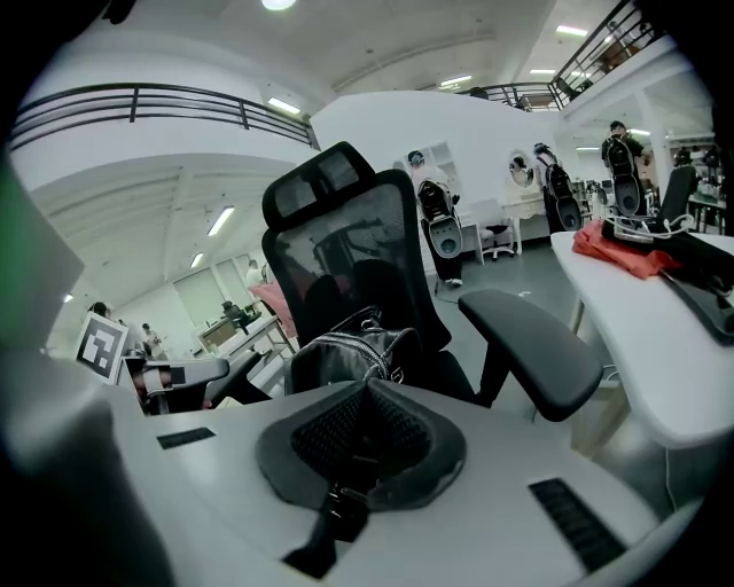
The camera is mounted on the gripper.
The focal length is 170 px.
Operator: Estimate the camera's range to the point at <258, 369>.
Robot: 1.539 meters
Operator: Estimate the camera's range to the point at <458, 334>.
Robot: 1.121 meters
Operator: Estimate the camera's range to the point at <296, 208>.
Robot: 0.480 meters
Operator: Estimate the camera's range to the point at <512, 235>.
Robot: 2.003 meters
